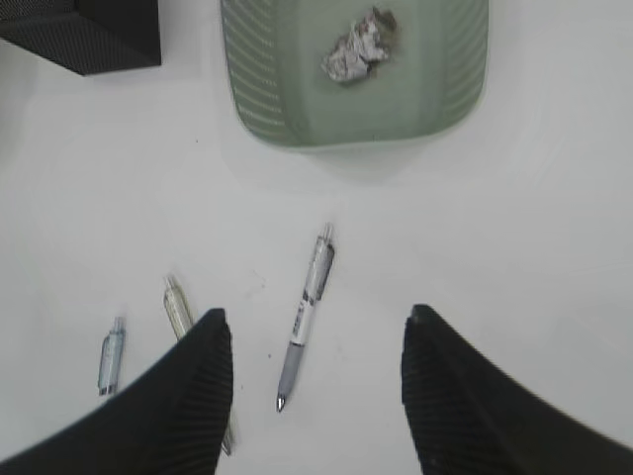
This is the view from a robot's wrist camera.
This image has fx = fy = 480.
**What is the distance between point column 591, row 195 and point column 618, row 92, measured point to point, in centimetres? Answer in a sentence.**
Taking depth into account, point column 591, row 195 and point column 618, row 92 are 7.4 centimetres apart.

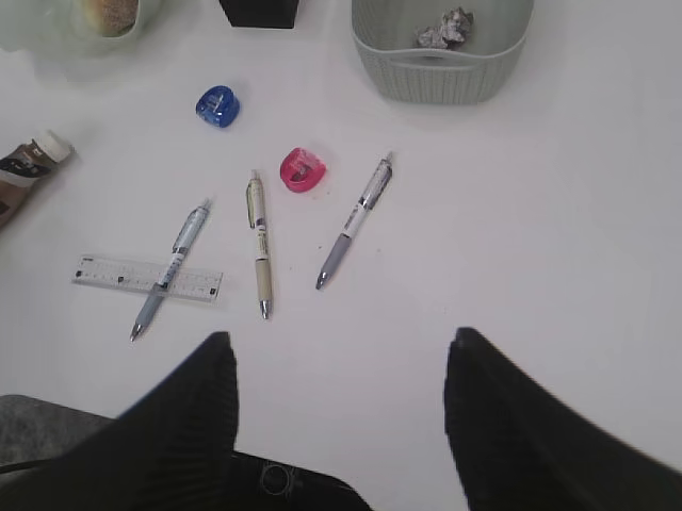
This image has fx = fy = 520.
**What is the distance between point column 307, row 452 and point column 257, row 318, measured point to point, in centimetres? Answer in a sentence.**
Taking depth into account, point column 307, row 452 and point column 257, row 318 are 12.2 centimetres apart.

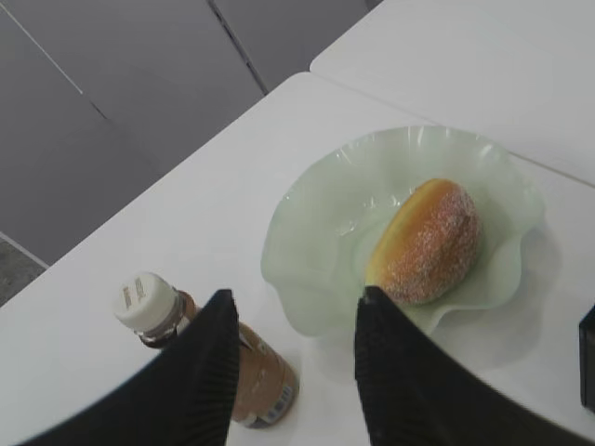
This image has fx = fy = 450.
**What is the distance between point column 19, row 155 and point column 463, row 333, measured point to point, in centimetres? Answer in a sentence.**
Taking depth into account, point column 19, row 155 and point column 463, row 333 are 105.4 centimetres apart.

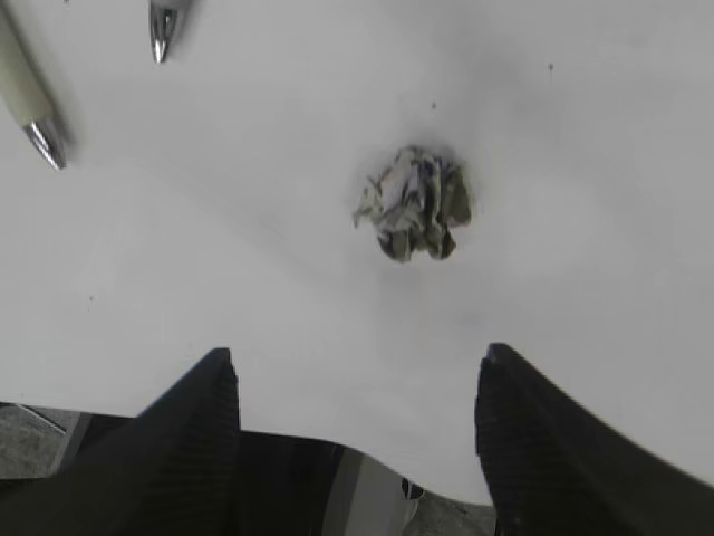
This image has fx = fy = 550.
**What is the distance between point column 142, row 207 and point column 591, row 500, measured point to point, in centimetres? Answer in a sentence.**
Taking depth into account, point column 142, row 207 and point column 591, row 500 are 16.9 centimetres apart.

